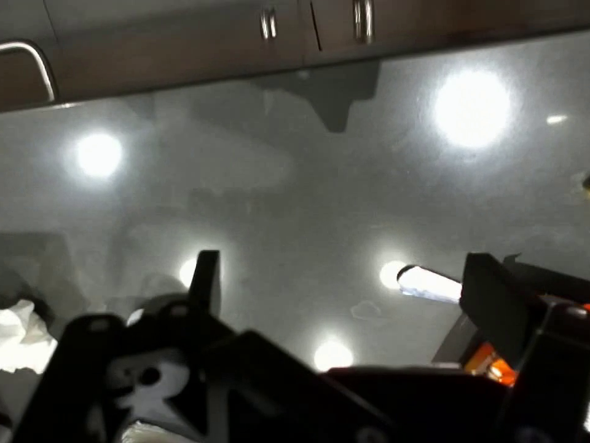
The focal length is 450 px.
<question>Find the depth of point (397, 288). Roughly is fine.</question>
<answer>30 cm</answer>
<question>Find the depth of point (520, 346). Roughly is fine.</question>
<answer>13 cm</answer>
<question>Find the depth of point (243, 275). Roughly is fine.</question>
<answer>30 cm</answer>
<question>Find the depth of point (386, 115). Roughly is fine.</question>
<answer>24 cm</answer>
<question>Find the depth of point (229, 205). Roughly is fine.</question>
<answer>28 cm</answer>
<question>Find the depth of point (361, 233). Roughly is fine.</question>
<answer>28 cm</answer>
